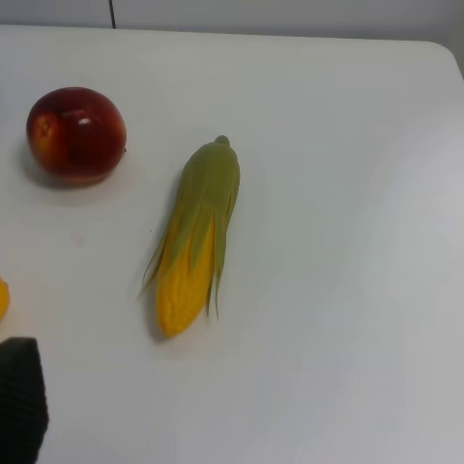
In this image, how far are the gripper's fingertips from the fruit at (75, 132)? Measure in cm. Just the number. 39.1
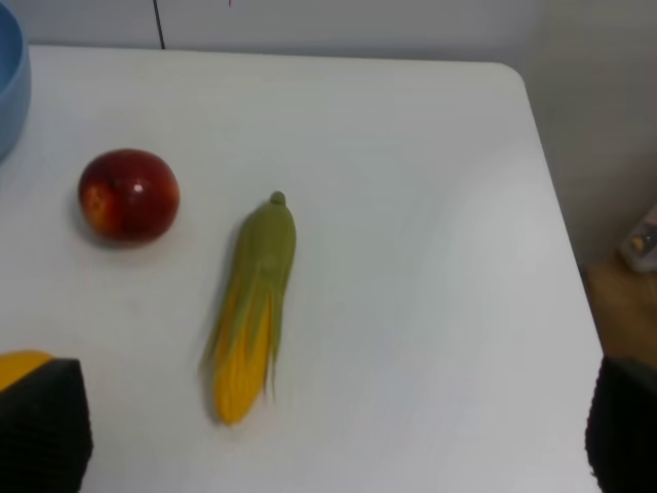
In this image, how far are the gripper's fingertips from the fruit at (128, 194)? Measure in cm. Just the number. 39.5
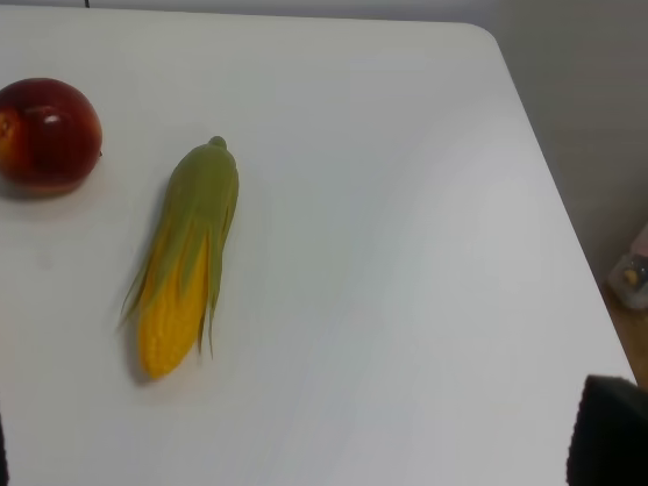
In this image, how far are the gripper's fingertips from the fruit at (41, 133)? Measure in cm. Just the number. 39.1
